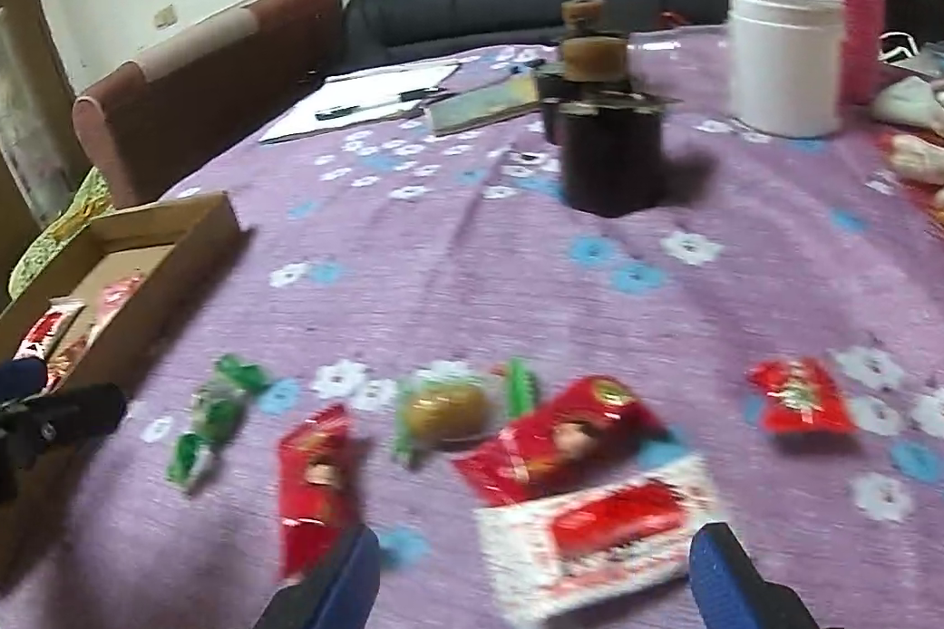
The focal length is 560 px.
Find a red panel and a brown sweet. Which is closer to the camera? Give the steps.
Red panel: pixel (604, 540), depth ≈ 14.8 cm
Brown sweet: pixel (450, 409), depth ≈ 19.3 cm
Comparison: 14.8 < 19.3
Closer to the camera: red panel
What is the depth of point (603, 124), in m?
0.254
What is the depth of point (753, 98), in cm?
33.2
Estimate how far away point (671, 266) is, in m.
0.248
